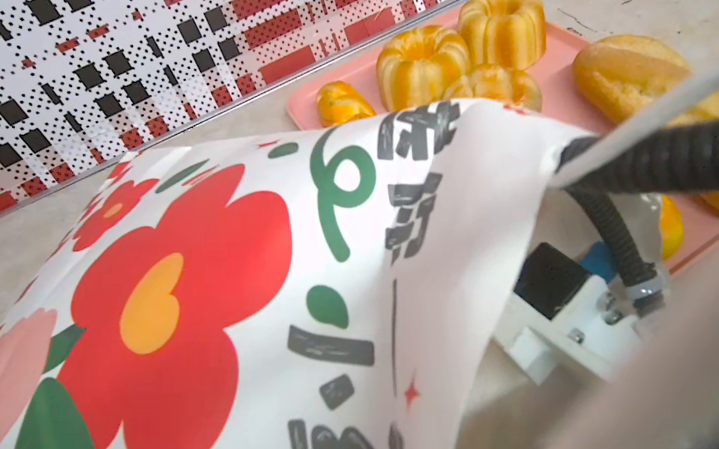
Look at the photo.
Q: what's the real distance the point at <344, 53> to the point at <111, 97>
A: They're about 26.8 centimeters apart.
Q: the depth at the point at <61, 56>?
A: Its depth is about 53.4 centimeters.
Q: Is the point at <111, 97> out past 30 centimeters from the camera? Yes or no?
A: Yes
